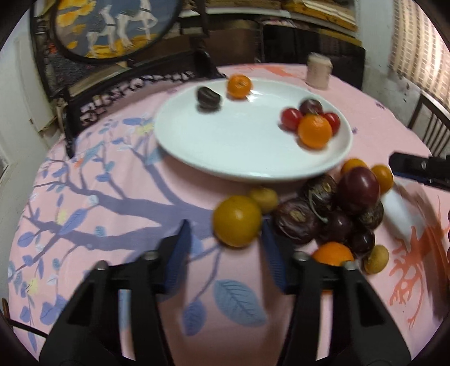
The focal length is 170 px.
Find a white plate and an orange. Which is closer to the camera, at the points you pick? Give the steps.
White plate: at (239, 141), depth ≈ 20.1 cm
Orange: at (238, 218), depth ≈ 11.1 cm
Comparison: 11.1 < 20.1
Answer: orange
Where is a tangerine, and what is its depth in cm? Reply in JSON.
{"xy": [239, 84], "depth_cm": 26.1}
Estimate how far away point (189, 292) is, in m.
0.102
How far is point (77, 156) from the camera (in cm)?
23.2
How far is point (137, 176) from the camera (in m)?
0.180
